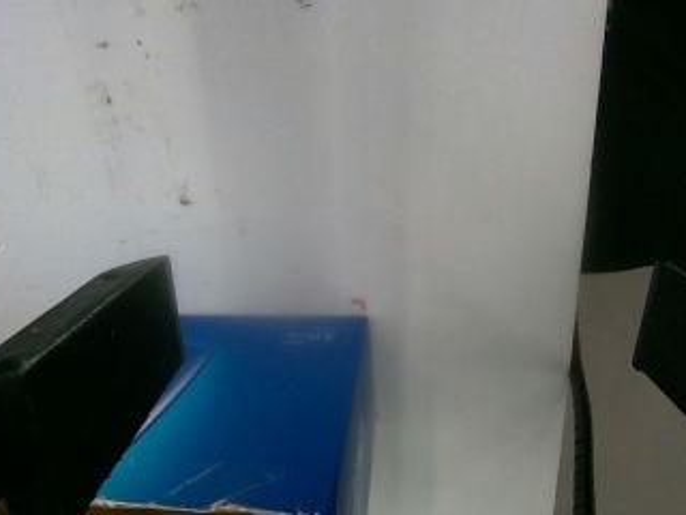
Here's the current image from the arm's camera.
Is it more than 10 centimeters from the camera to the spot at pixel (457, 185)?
yep
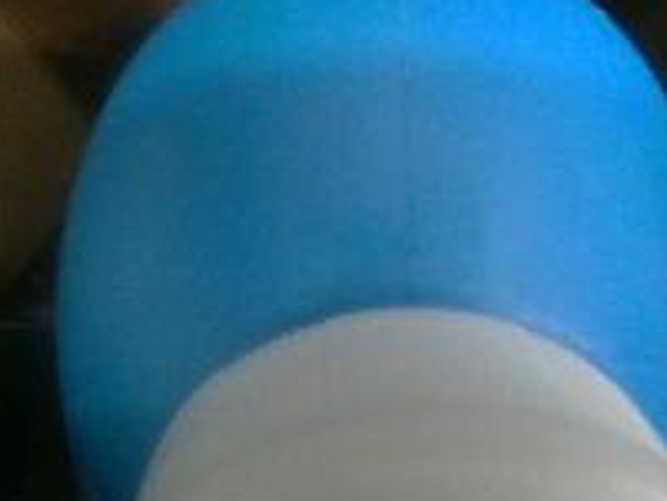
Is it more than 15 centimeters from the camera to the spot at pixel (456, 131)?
nope
